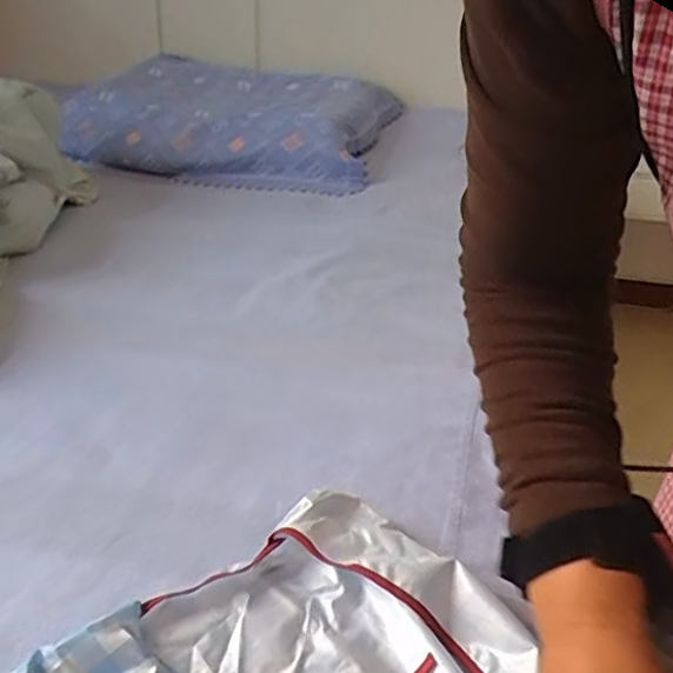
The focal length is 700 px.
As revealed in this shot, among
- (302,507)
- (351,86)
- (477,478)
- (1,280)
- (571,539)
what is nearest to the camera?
(571,539)

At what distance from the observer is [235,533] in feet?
2.12

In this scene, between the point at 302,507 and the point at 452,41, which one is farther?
the point at 452,41

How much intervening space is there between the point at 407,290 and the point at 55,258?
621mm

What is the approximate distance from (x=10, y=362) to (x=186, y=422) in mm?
275

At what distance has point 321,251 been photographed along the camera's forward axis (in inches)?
46.08

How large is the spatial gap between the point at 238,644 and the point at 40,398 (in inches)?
16.62

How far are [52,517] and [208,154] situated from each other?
977 millimetres

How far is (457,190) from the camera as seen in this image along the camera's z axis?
1351mm

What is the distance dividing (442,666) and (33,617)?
327 mm

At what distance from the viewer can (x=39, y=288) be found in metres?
1.09

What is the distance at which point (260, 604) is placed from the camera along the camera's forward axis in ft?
1.87

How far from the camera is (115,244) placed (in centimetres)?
121.2

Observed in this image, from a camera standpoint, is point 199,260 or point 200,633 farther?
point 199,260

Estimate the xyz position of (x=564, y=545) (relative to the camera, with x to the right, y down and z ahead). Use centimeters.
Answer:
(11.1, 10.2, 34.3)

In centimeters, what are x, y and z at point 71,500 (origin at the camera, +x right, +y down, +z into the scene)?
(-25.7, 15.9, 68.0)

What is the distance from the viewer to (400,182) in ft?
4.58

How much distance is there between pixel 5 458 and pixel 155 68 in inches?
50.82

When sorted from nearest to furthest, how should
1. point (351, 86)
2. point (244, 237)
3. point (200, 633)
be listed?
point (200, 633) → point (244, 237) → point (351, 86)

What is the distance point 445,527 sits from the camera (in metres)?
0.65

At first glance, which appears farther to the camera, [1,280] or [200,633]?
[1,280]

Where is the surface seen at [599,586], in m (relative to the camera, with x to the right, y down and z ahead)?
(0.123, 0.117, 0.329)

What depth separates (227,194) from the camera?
4.590 feet
